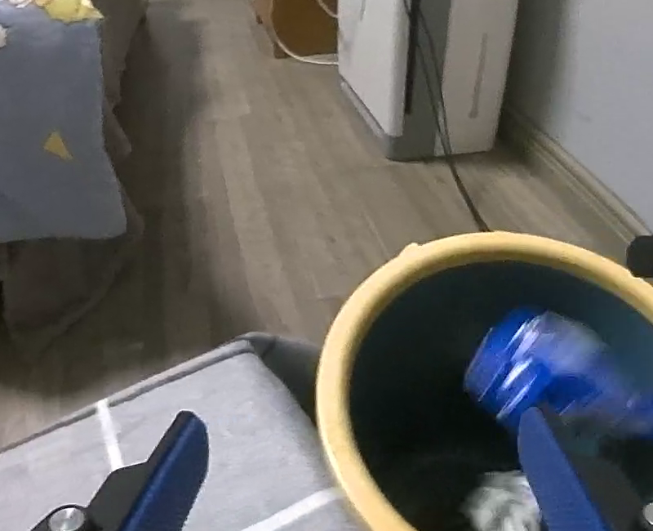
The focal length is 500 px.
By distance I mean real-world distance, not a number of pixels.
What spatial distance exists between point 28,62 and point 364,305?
410mm

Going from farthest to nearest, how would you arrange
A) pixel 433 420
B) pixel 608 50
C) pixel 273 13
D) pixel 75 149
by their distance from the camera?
pixel 273 13 → pixel 608 50 → pixel 75 149 → pixel 433 420

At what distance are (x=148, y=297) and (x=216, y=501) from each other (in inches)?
19.09

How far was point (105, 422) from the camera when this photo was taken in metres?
0.278

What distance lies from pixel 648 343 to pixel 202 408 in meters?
0.306

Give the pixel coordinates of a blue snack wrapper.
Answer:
[553,377]

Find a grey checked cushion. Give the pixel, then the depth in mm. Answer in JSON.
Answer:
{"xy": [218, 401], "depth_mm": 289}

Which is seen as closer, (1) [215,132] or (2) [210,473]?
(2) [210,473]

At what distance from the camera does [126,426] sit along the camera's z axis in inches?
10.91

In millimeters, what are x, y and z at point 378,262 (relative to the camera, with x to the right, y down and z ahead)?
(75, -4, 726)

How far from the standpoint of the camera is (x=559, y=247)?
1.105 feet

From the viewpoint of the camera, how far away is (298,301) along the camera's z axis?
0.670m

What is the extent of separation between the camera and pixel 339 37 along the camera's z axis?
3.554ft

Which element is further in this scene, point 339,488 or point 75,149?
point 75,149

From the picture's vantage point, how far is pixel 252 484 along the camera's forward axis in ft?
0.819

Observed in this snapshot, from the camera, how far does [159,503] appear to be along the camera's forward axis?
0.273 ft

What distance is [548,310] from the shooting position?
36.0 cm

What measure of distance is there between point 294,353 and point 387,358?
0.275ft

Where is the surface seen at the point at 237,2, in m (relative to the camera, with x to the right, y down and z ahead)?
(-0.413, -1.163, 1.997)
